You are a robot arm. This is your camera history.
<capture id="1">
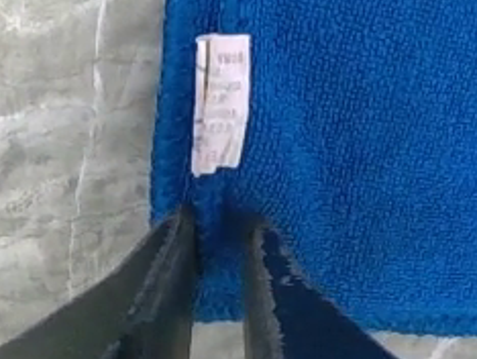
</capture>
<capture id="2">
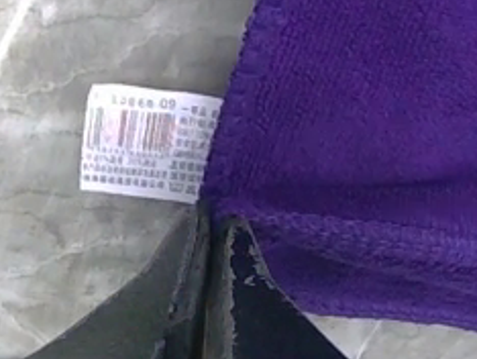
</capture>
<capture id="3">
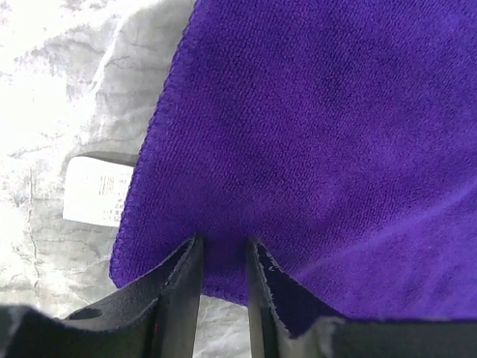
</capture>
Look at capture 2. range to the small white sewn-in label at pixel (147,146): 15 centimetres
